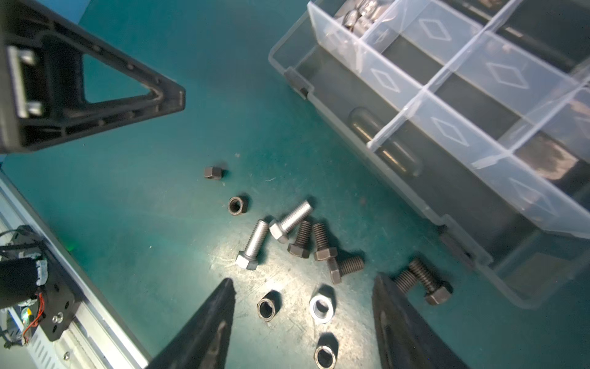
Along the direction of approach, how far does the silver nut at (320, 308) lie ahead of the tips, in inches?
Looks like 2.9 in.

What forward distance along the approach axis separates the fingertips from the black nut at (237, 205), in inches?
The black nut at (237, 205): 6.1 in.

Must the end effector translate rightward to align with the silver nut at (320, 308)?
Yes

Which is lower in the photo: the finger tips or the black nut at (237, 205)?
In the photo, the finger tips appear lower than the black nut at (237, 205).

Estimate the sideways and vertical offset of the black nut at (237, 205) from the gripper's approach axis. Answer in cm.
To line the gripper up with the black nut at (237, 205) in its own frame, it should move 7.3 cm to the left and 5.9 cm down.

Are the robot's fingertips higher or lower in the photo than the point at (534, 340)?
The robot's fingertips are higher in the photo.

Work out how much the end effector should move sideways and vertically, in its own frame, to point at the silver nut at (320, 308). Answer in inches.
You'd move 1.0 in to the right and 4.8 in down.

